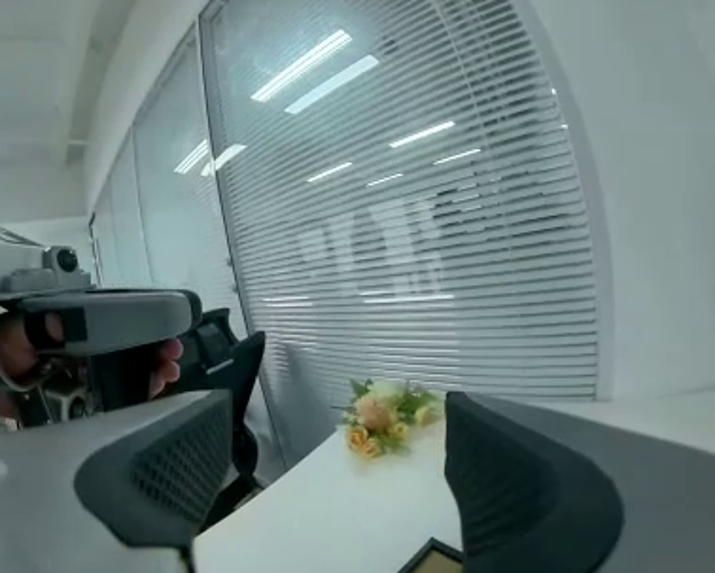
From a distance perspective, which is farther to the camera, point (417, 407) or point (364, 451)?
point (417, 407)

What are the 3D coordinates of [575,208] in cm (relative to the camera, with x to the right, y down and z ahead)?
(42.2, -13.6, 47.0)

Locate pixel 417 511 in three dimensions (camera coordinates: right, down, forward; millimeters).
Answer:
(92, 332, 371)

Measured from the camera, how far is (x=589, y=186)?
17.29 inches

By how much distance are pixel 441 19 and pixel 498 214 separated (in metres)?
0.479

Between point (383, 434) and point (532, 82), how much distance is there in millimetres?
754

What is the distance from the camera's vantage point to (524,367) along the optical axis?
59.0 cm

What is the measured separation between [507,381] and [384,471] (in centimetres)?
34.3

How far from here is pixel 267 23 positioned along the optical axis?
765 mm

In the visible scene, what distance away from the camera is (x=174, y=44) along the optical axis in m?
1.126

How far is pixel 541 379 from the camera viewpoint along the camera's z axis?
57.1 cm

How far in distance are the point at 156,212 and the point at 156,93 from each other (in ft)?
2.765

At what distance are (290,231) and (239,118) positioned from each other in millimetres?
539

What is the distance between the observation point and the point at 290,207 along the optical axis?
88.4cm

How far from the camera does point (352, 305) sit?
82.5cm

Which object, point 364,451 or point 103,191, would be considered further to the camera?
point 103,191

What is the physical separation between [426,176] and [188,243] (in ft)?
4.311

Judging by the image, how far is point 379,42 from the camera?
1.925ft

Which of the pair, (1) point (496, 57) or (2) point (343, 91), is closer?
(1) point (496, 57)

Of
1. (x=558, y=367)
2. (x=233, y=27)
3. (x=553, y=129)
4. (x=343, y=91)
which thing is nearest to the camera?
(x=553, y=129)

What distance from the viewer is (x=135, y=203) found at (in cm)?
186.7

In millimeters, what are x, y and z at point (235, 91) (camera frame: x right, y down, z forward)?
(-486, -783, 930)

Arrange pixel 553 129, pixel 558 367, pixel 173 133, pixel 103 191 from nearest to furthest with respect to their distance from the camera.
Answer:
pixel 553 129
pixel 558 367
pixel 173 133
pixel 103 191
